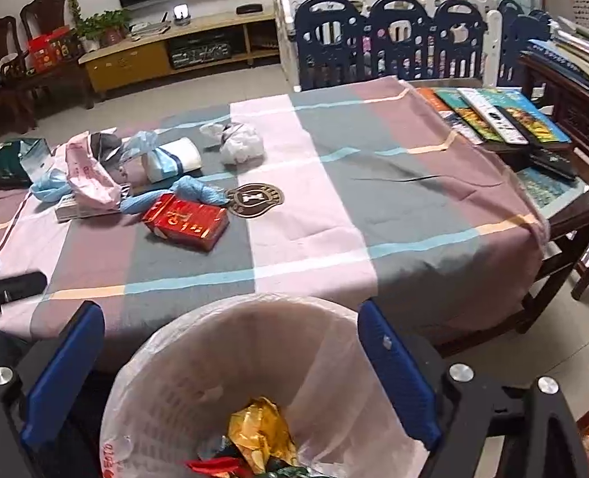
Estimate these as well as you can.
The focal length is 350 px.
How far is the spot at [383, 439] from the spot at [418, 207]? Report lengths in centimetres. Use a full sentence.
Measured in 3D, the distance from the spot at [383, 439] to the spot at [418, 207] is 28.7 cm.

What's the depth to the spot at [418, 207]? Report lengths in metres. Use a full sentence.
Seen from the camera, the spot at [418, 207] lies at a depth of 0.440 m.

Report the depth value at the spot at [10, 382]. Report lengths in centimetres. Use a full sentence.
The camera sees the spot at [10, 382] at a depth of 5.8 cm.

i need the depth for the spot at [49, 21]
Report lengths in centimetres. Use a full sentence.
The spot at [49, 21] has a depth from the camera of 189.4 cm.

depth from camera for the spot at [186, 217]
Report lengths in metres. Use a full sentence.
The estimated depth of the spot at [186, 217] from the camera is 0.423 m.

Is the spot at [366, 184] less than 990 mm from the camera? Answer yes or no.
yes

